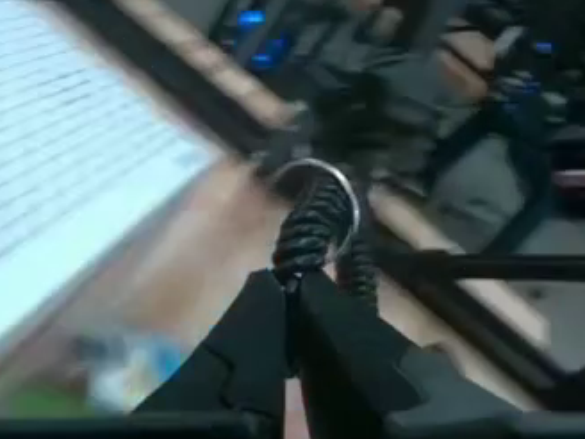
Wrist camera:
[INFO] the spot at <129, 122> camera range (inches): 12.0
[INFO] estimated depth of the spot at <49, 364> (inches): 11.2
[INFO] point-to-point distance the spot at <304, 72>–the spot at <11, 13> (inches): 110.0
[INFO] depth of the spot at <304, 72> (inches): 118.8
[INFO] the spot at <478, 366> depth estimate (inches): 25.0
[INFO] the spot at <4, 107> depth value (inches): 9.9
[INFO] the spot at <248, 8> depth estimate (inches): 103.2
